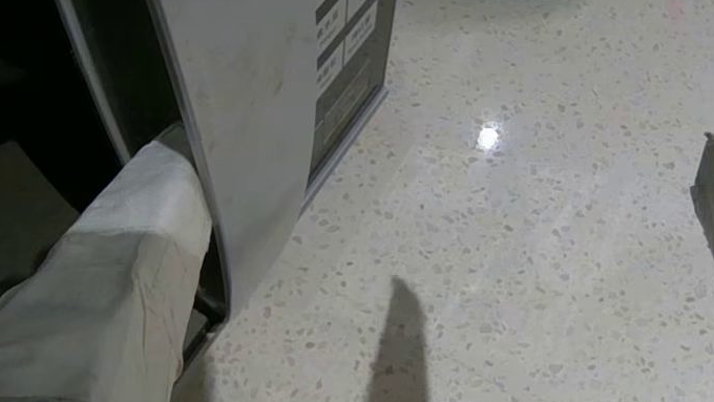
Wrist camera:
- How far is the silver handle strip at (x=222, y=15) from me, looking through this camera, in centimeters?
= 12
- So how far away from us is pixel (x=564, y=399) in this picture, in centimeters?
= 25
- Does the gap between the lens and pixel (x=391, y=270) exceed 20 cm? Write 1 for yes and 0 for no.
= 1
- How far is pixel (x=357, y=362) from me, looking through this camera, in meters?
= 0.26
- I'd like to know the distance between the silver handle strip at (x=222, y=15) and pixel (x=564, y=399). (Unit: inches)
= 8
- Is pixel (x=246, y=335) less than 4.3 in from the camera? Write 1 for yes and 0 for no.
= 0
